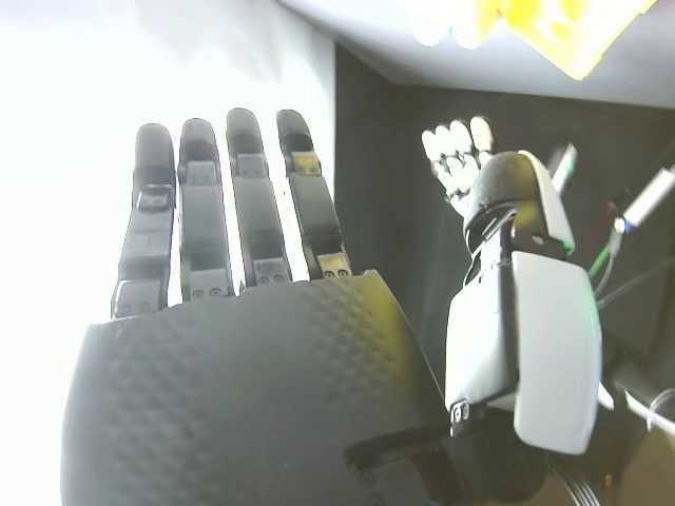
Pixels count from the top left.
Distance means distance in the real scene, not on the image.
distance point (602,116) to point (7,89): 87.5 centimeters
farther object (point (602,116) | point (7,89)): Point (602,116)
